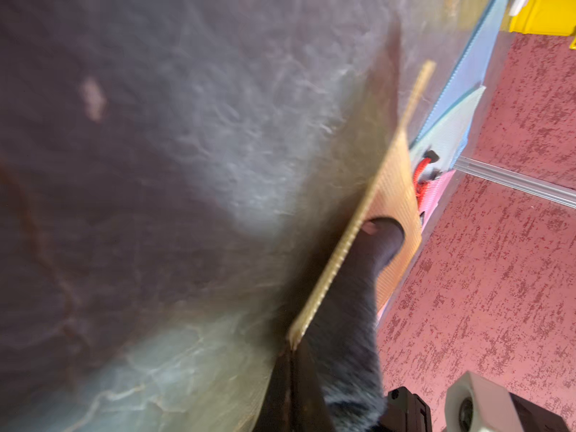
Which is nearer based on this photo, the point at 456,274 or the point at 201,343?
the point at 201,343

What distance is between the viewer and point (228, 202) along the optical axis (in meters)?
0.071

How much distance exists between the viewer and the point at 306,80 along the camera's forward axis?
0.074 m

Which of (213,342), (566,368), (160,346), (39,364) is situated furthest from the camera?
(566,368)

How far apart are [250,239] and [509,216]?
0.926 metres

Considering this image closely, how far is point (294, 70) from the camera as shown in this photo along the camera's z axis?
0.068 meters

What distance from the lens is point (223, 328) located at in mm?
97

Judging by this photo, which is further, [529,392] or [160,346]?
[529,392]

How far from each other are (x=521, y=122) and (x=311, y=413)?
73.5cm

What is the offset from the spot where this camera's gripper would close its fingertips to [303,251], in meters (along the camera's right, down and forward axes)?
(0.006, -0.033, 0.026)

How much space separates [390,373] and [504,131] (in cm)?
72.3

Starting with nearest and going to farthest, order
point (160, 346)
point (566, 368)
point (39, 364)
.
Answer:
point (39, 364) → point (160, 346) → point (566, 368)

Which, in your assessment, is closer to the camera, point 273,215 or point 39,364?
point 39,364

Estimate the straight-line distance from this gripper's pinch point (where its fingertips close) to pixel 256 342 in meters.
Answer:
0.036

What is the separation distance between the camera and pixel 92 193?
0.148ft

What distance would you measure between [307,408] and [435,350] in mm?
867

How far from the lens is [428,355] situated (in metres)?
0.732

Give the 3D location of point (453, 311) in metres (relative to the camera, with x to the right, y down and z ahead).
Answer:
(0.505, 0.272, 0.727)

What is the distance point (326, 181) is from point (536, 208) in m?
0.916

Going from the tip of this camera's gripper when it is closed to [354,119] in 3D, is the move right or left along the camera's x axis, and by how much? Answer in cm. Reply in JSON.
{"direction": "right", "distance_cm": 2.7}

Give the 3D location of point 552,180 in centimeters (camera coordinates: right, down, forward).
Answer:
(73.5, -9.2, 65.0)

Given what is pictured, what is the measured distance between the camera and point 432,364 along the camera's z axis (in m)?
0.723

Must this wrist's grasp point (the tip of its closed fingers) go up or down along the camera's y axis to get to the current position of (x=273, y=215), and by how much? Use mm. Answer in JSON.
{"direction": "up", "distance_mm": 50}

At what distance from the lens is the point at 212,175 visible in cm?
6.3

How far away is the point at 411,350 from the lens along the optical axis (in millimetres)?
756

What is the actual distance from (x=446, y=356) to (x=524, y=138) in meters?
0.595

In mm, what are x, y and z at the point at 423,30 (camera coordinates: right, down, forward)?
(69, -89, 120)
